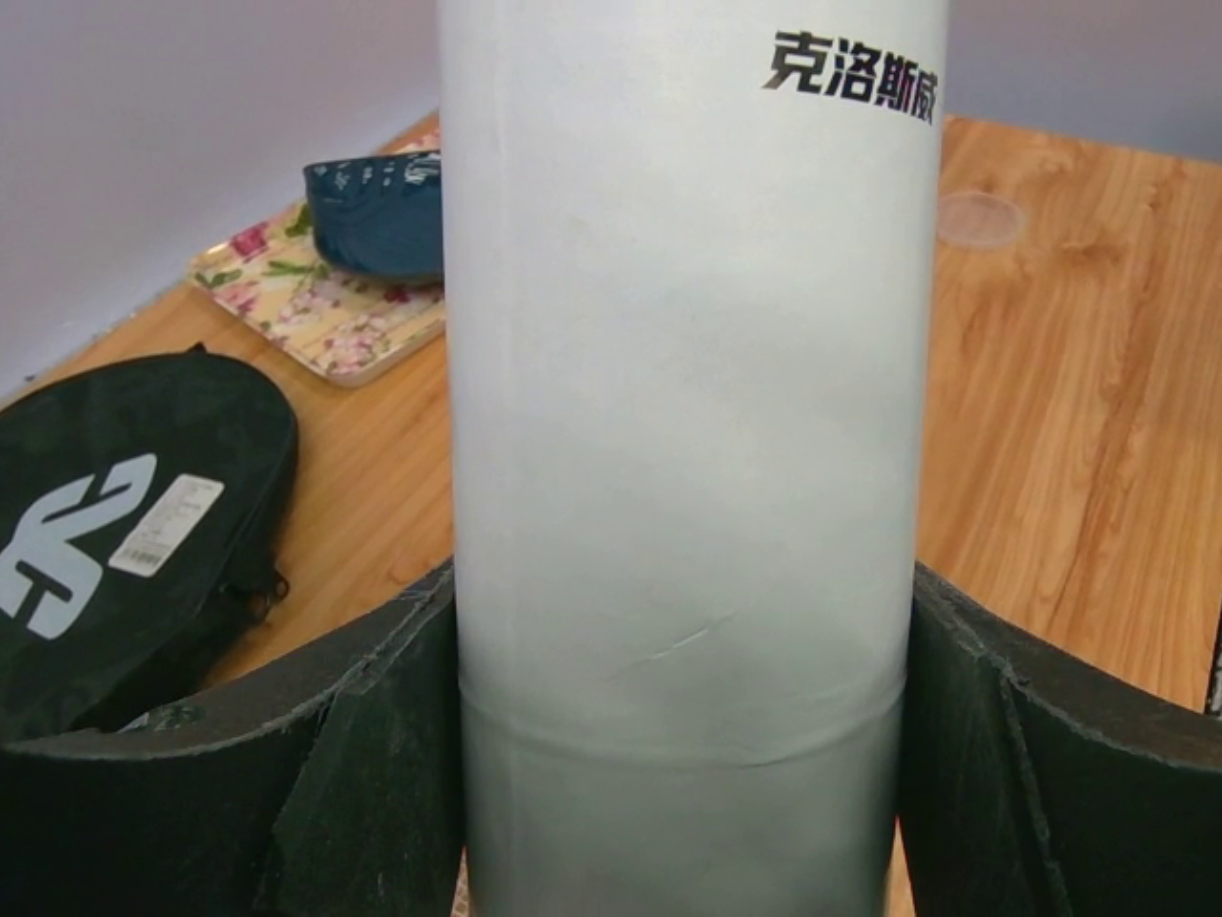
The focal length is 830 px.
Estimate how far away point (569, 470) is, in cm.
8.6
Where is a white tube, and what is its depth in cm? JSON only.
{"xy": [688, 201], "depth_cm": 7.9}
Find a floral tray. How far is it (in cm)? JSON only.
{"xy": [350, 323], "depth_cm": 56.2}
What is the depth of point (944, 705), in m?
0.108
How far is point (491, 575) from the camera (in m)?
0.094
